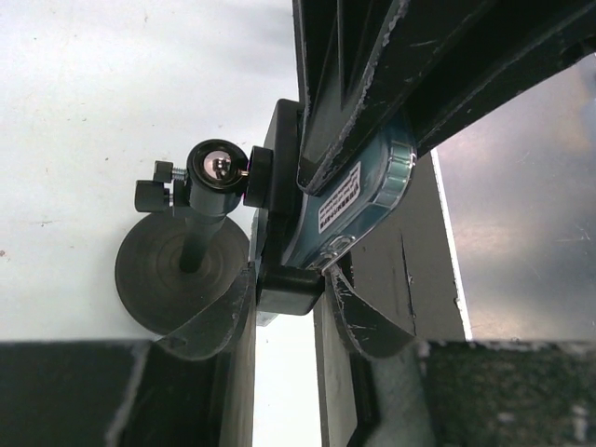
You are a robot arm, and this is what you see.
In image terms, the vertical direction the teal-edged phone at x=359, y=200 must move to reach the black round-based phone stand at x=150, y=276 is down.
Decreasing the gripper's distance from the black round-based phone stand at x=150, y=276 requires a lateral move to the left.
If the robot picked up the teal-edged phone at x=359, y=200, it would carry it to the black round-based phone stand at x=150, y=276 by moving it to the left in the frame.
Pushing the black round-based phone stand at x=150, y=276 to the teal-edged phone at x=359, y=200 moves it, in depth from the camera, closer
